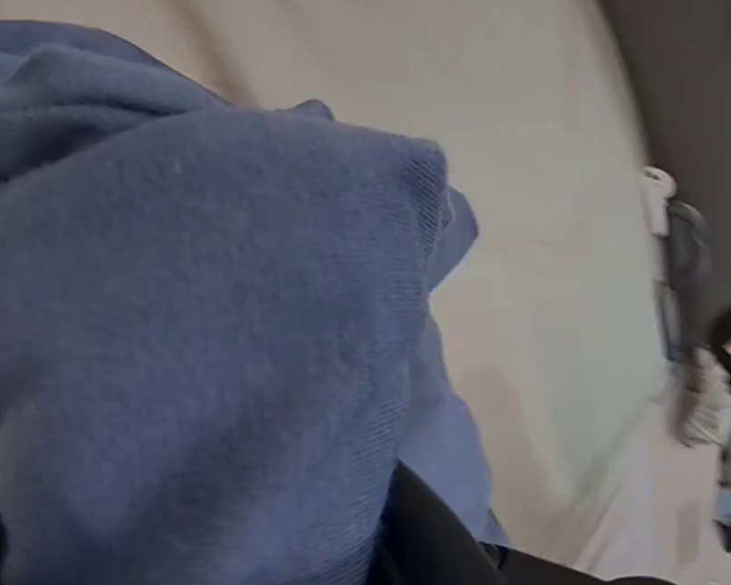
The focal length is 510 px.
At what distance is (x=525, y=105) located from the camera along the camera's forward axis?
36.7cm

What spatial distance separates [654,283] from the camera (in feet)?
2.657

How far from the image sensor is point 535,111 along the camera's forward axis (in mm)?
388

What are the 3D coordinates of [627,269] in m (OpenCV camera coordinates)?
(0.329, -0.015, 0.606)

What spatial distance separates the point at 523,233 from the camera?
0.319 metres

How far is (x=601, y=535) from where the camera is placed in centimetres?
48.0

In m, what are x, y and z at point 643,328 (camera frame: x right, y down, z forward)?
(0.392, 0.064, 0.674)

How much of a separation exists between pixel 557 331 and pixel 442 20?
22.1 cm

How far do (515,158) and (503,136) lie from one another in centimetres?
1.9

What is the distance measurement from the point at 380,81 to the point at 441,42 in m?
0.084

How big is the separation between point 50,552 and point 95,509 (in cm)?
1.1

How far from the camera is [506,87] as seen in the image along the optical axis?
340 millimetres

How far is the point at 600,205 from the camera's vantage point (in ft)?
1.724

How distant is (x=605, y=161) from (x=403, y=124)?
47.3cm

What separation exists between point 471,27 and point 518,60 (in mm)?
86

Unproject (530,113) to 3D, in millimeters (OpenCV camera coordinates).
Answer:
(133, -129, 374)

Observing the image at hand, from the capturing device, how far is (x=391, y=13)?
9.00 inches

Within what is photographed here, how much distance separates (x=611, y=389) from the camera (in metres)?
0.500
